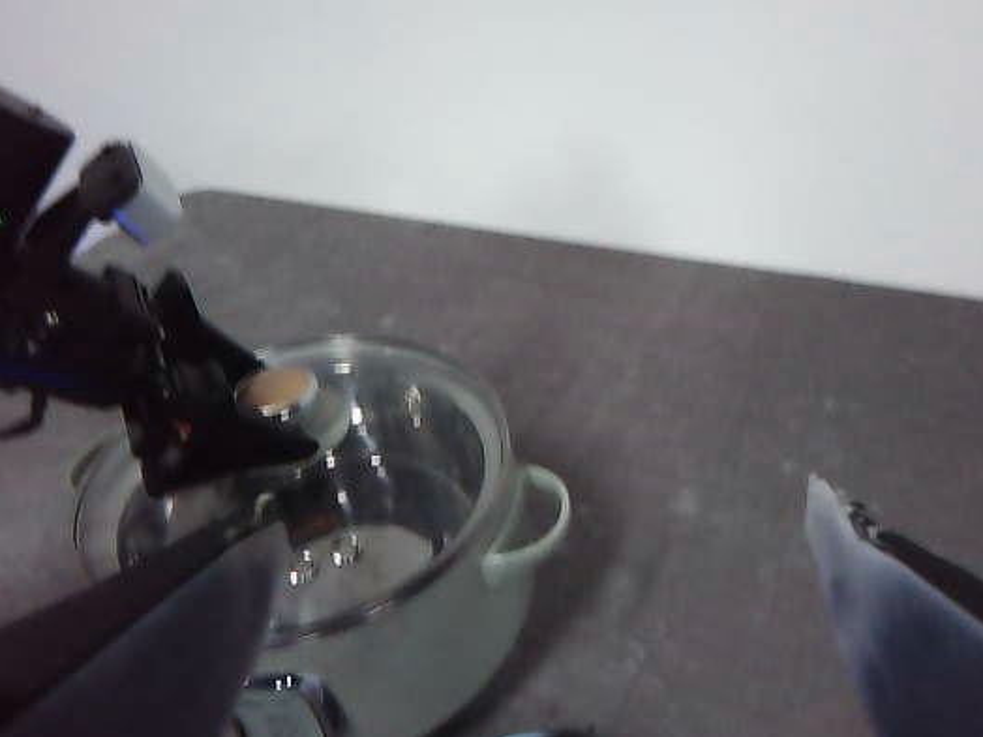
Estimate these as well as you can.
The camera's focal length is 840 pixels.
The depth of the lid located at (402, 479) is 561mm.
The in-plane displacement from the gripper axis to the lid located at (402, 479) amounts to 99mm to the left and 207mm down.
